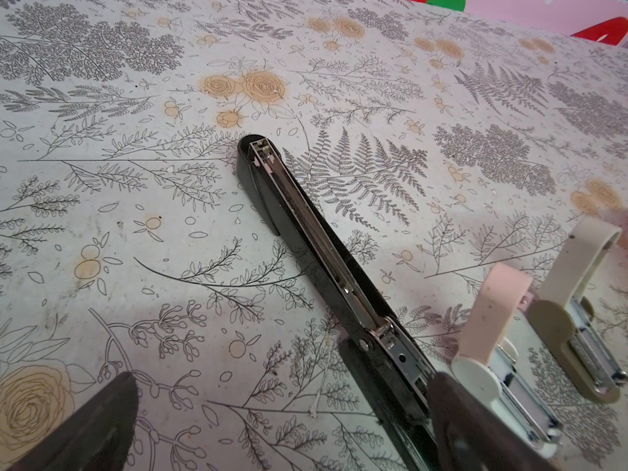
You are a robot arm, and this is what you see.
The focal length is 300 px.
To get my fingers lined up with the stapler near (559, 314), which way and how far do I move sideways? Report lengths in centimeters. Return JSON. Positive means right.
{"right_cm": 18.4}
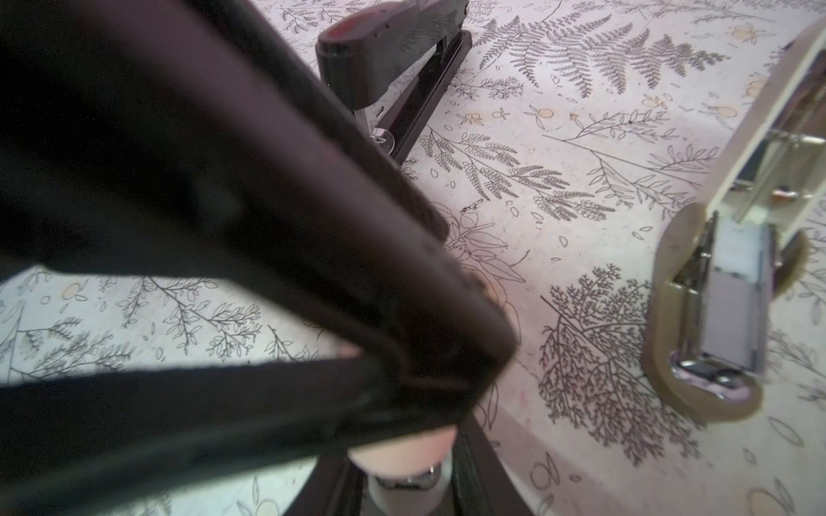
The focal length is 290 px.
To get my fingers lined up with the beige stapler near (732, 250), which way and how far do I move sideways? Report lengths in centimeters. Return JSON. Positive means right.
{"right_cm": 10.6}
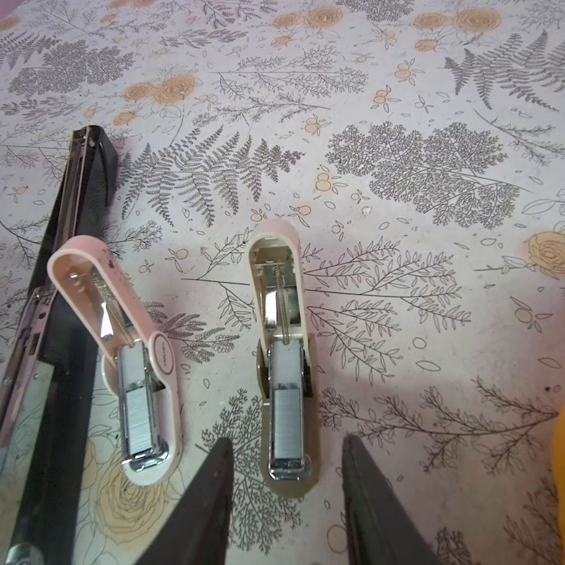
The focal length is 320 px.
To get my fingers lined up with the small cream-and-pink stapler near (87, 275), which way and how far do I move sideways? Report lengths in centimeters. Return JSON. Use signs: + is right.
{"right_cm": -9.0}
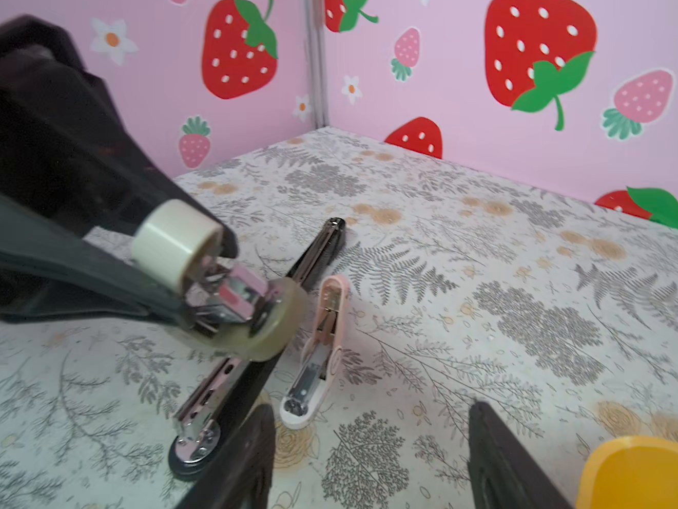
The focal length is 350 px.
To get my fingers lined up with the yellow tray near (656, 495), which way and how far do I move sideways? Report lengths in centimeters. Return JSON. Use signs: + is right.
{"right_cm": 16.0}
